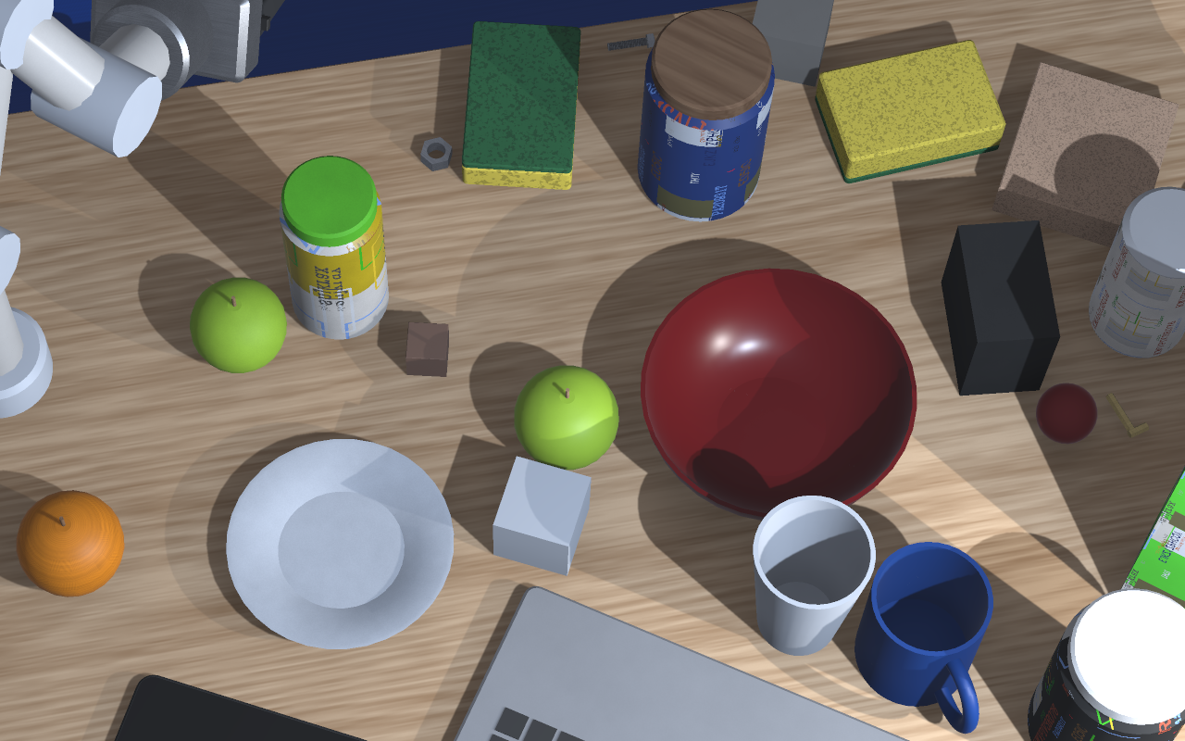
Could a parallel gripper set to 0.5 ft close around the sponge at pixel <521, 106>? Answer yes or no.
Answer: Yes.
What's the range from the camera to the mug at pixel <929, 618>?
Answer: ~5.8 ft.
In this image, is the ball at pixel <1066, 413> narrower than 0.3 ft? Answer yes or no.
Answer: Yes.
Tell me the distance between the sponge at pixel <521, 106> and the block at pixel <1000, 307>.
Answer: ~1.2 ft.
